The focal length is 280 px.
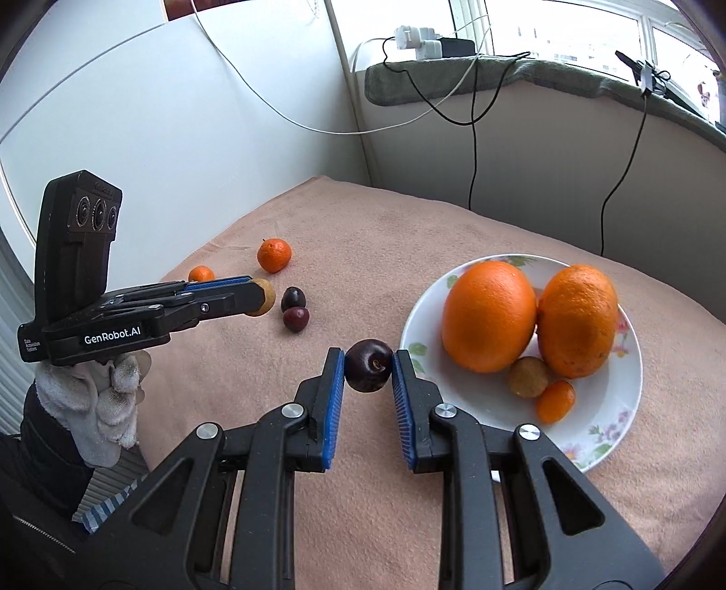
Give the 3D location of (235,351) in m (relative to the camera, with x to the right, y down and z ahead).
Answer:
(-0.124, 0.062, 0.245)

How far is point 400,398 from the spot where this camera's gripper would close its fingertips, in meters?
0.039

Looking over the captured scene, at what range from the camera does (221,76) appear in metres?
0.299

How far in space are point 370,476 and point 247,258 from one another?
0.316m

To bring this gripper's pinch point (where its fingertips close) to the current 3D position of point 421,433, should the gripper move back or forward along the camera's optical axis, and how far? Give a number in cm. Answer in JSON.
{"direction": "back", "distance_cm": 5.7}

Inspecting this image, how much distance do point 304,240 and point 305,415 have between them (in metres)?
0.306

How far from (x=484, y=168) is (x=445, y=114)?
110 millimetres

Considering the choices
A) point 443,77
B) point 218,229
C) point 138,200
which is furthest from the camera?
point 218,229

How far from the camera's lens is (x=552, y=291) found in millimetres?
142

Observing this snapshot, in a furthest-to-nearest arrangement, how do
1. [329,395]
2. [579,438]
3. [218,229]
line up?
[218,229] → [579,438] → [329,395]

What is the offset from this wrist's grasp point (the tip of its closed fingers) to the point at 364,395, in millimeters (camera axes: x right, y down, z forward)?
(-1, 41, 62)

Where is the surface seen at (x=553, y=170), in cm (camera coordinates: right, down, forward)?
(27.5, -17.0, 31.2)

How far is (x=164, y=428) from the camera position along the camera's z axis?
0.188 m

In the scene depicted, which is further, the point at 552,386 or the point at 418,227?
the point at 418,227

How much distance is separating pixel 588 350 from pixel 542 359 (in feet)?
0.117

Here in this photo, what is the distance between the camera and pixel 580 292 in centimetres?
12.4

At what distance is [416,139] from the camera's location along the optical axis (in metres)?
0.458

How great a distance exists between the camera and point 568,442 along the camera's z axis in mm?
114

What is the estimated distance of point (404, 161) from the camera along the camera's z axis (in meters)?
0.516

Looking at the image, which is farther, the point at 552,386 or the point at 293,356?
the point at 293,356

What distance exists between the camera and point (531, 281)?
0.204m

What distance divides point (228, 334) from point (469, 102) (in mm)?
456

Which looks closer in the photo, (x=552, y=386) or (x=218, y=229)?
(x=552, y=386)

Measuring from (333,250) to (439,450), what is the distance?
283 millimetres

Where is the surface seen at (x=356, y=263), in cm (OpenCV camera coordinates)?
(-0.8, -2.5, 30.0)

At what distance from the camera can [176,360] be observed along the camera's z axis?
248 mm

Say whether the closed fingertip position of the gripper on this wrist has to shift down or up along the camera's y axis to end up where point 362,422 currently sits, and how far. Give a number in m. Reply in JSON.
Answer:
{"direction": "down", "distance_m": 0.055}
